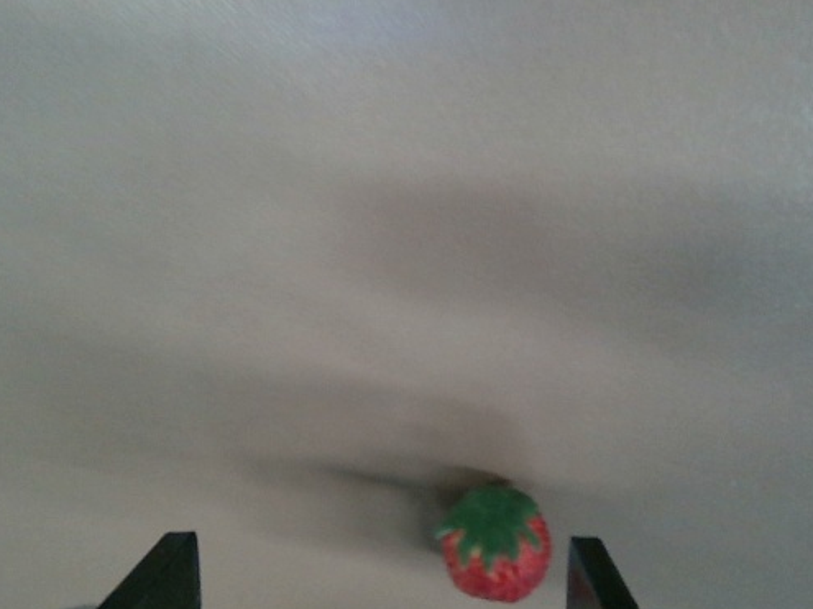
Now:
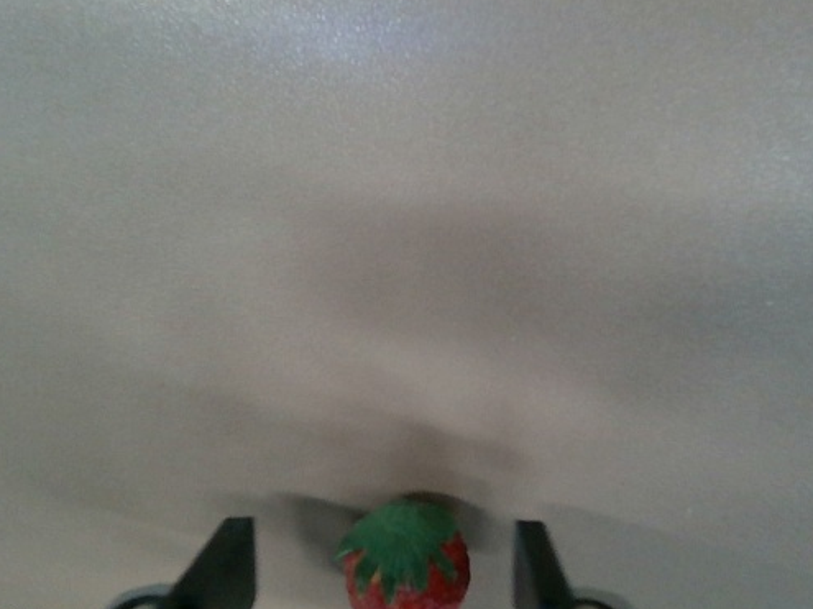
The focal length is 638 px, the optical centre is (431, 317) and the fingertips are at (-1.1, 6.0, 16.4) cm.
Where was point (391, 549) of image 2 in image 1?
[487, 528]
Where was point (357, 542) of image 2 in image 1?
[457, 523]
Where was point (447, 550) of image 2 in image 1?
[533, 527]
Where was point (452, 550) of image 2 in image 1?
[537, 526]
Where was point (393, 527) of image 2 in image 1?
[487, 510]
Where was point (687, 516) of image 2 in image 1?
[731, 488]
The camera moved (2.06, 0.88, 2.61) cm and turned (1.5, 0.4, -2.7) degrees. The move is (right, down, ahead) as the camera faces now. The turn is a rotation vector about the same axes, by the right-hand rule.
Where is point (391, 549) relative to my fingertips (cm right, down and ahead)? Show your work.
In image 1: (487, 528)
Lens distortion: small
Without the rotation = (487, 528) rotated by (-1.5, -0.4, 2.7) degrees = (473, 549)
Shift in x = 473 - 391 = 82 px
Pixels from centre = 473 - 431 = 42 px
Depth = (focal length * move right - pixels from centre * move ahead) / shift = (638 * 2.06 - 42 * 2.61) / 82 = (1314.28 - 109.62) / 82 = 1204.66 / 82 = 14.7 cm
Right of the camera = (x - centre x) * depth / focal length = (391 - 431) * 14.7 / 638 = -0.9 cm
Down from the camera = (y - centre y) * depth / focal length = (549 - 317) * 14.7 / 638 = 5.3 cm
Offset = (right, down, depth) - fingertips = (-0.9, 5.3, 14.7) - (-1.1, 6.0, 16.4) = (0.2, -0.7, -1.7) cm
Between the fingers? yes
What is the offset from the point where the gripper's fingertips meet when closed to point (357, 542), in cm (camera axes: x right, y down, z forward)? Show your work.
In image 1: (457, 523)
Lens distortion: small
Without the rotation = (457, 523) rotated by (-1.5, -0.4, 2.7) degrees = (443, 542)
Shift in x = 443 - 357 = 86 px
Pixels from centre = 443 - 431 = 12 px
Depth = (focal length * move right - pixels from centre * move ahead) / shift = (638 * 2.06 - 12 * 2.61) / 86 = (1314.28 - 31.32) / 86 = 1282.96 / 86 = 14.9 cm
Right of the camera = (x - centre x) * depth / focal length = (357 - 431) * 14.9 / 638 = -1.7 cm
Down from the camera = (y - centre y) * depth / focal length = (542 - 317) * 14.9 / 638 = 5.3 cm
Offset = (right, down, depth) - fingertips = (-1.7, 5.3, 14.9) - (-1.1, 6.0, 16.4) = (-0.6, -0.7, -1.5) cm
Between the fingers? yes
